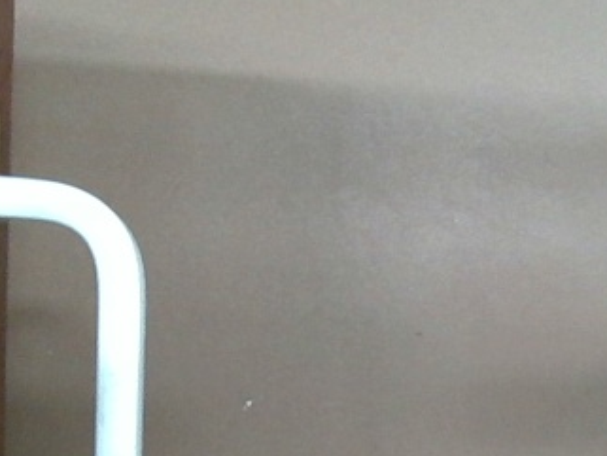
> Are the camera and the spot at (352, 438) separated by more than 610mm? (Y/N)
N
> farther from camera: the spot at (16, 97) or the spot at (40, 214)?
the spot at (16, 97)
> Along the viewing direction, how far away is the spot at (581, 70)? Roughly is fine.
318mm
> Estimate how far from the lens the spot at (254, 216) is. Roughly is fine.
299mm
